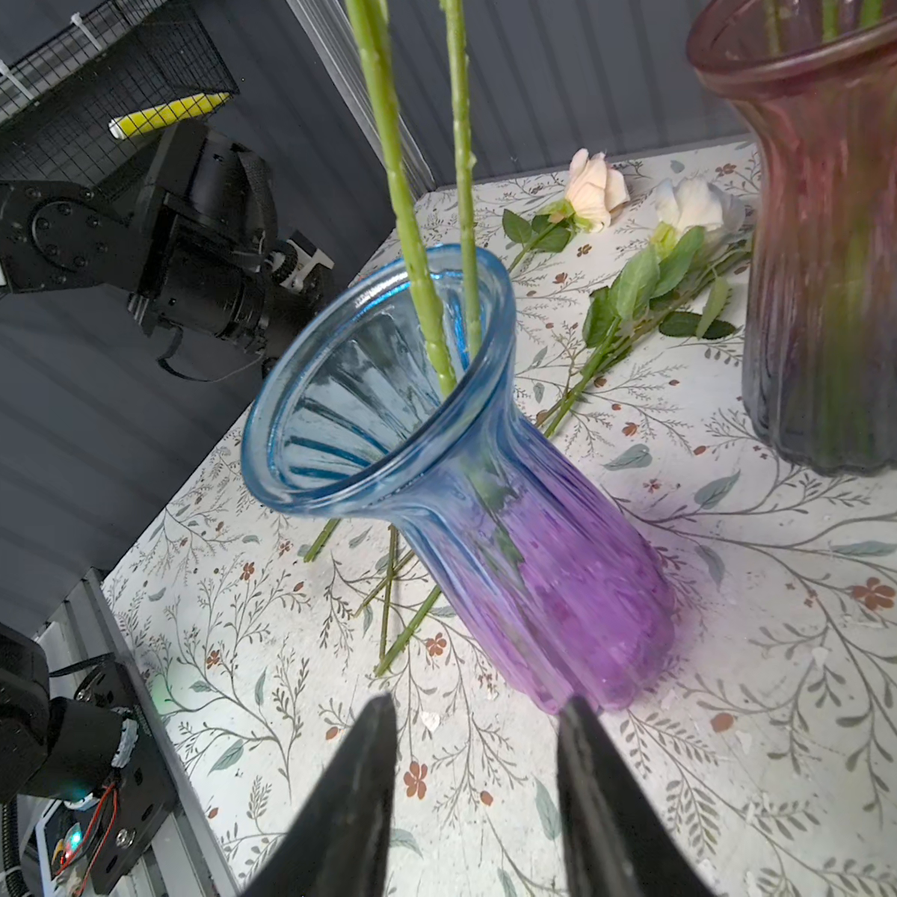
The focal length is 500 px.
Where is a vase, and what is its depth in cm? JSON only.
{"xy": [859, 341], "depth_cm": 21.7}
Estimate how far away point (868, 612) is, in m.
0.24
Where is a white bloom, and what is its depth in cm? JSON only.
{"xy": [595, 194], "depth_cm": 51.2}
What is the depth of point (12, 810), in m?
0.45
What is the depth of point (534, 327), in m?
0.50
